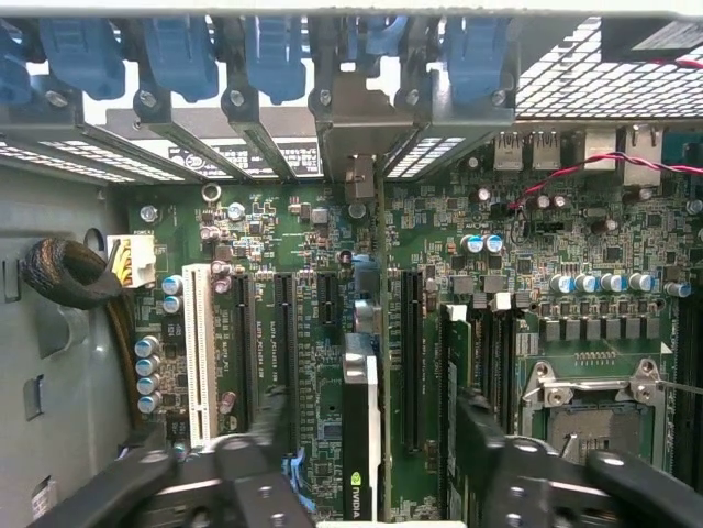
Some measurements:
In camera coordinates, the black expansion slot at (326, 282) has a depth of 20.9 centimetres.
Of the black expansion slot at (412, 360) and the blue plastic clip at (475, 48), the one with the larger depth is the black expansion slot.
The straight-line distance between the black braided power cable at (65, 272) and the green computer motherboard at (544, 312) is 21.0 centimetres.
